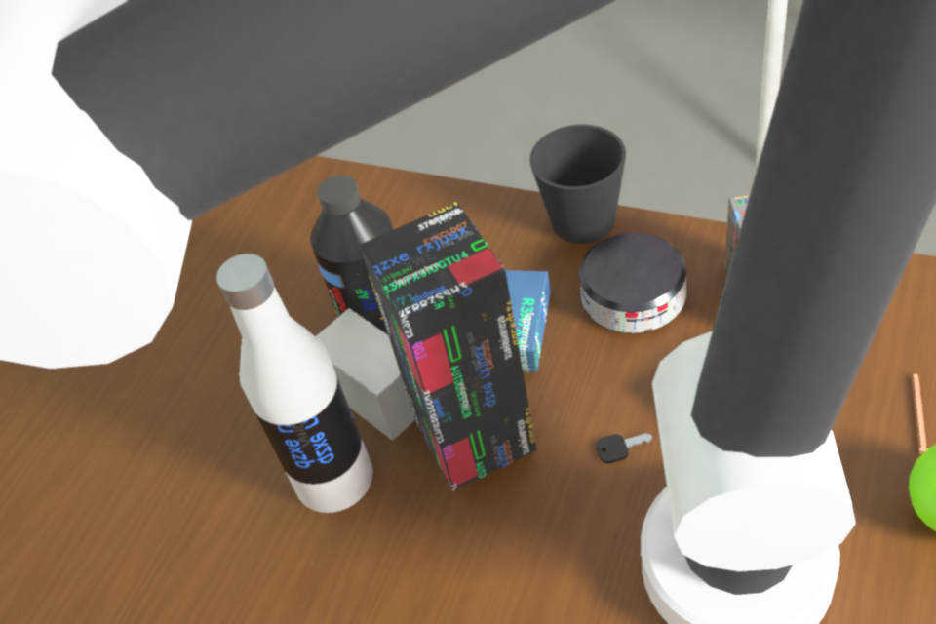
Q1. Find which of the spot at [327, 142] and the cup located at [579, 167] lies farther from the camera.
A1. cup located at [579, 167]

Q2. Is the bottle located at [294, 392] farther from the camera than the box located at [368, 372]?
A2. nope

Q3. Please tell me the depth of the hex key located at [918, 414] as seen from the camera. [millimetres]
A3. 770

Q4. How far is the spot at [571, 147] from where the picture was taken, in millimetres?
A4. 928

